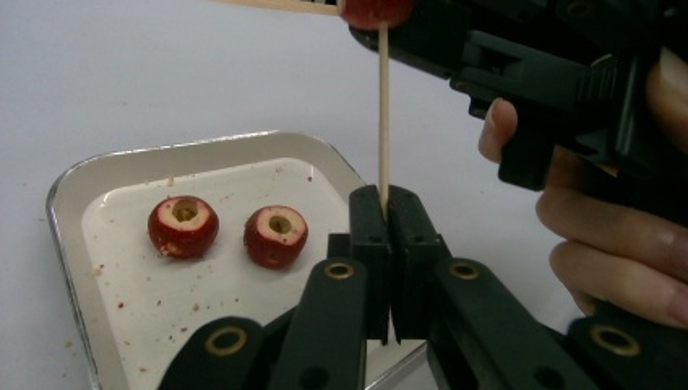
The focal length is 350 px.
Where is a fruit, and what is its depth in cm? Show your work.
Position in the image: (182, 218)
Edge pixels: (183, 197), (183, 257)
Span in pixels = 257 - 197 = 60 px
Actual span ≈ 2.8 cm
Depth = focal length × actual span / span in pixels = 350 × 2.8 / 60 = 16.3 cm
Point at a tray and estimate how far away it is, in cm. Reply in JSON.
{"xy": [146, 296], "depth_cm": 14.4}
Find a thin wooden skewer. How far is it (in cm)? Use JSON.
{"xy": [383, 39], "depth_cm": 10.4}
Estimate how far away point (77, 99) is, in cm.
21.1
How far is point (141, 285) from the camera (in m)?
0.147
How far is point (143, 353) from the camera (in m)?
0.130
